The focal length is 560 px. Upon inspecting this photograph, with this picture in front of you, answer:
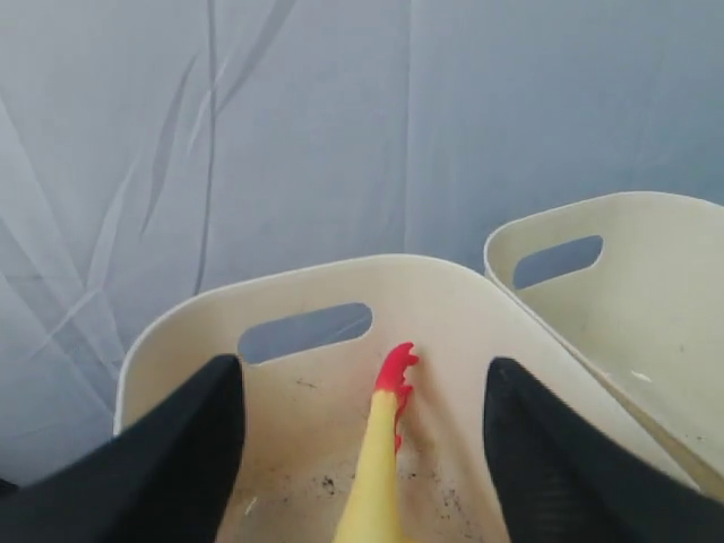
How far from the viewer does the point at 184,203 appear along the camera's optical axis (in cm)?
39.2

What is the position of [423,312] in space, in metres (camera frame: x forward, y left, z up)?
(0.309, -0.035, -0.037)

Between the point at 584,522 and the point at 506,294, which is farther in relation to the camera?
the point at 506,294

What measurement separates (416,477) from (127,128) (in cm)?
28.5

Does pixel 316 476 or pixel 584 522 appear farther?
pixel 316 476

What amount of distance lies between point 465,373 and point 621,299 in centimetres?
17.5

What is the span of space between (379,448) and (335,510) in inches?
3.96

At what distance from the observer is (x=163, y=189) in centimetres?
38.1

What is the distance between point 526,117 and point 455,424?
0.284 meters

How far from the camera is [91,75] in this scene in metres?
0.329

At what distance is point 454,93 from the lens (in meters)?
0.439

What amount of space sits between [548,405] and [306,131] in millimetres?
334

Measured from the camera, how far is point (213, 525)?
10.0 cm

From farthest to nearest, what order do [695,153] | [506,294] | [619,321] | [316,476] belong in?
1. [695,153]
2. [619,321]
3. [316,476]
4. [506,294]

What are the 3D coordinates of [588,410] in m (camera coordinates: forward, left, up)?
(0.223, -0.090, -0.065)

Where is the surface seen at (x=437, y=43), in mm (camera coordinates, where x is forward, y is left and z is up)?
(411, -56, 149)

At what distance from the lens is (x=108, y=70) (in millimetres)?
331

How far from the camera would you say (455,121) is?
0.454 metres

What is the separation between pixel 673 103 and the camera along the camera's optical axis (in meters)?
0.545

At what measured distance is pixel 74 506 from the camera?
0.211 feet

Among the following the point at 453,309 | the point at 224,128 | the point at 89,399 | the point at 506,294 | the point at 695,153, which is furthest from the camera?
the point at 695,153

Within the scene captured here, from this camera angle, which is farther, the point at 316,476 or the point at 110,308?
the point at 110,308

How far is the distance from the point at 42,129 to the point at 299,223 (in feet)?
0.596
